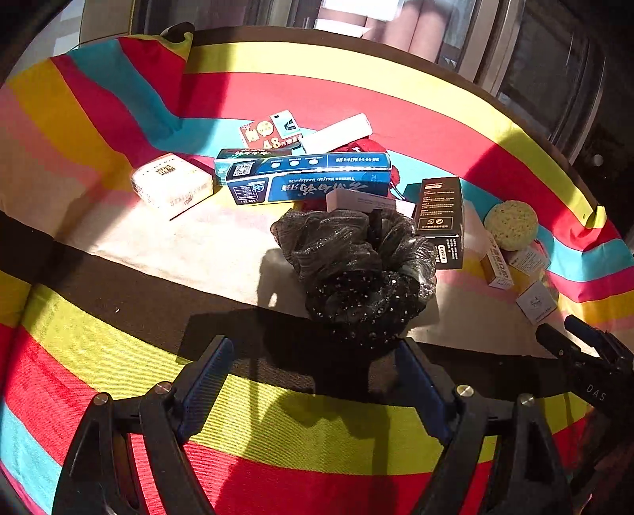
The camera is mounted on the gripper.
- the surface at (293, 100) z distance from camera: 21.8 cm.
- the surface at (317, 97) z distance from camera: 21.3 cm.
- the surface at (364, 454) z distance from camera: 9.4 cm.
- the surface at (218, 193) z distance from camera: 19.5 cm.
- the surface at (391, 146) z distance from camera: 23.5 cm.
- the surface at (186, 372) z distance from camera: 7.8 cm.
